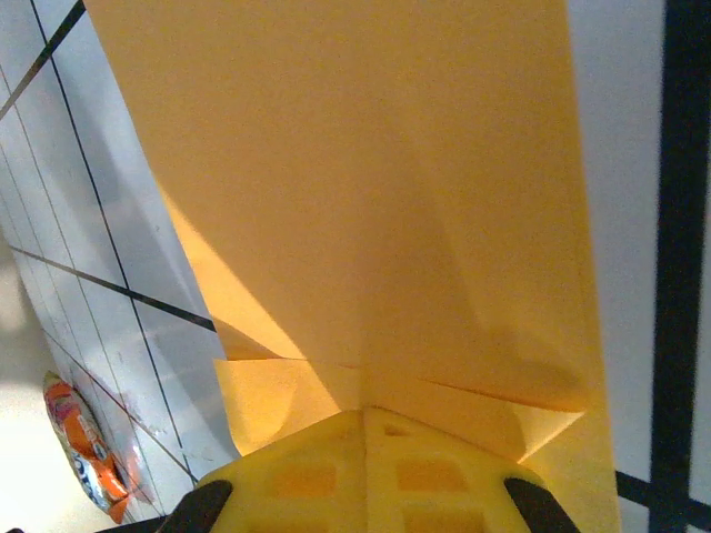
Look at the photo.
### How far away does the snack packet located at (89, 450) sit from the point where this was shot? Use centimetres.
Maybe 40.5cm.

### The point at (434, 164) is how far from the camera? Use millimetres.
Estimated at 64mm.

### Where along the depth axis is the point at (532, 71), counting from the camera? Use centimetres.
Estimated at 5.0cm.

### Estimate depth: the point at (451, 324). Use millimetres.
72mm from the camera.

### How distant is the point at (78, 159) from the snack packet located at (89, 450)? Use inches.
Approximately 13.1in.

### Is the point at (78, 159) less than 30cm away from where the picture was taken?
yes

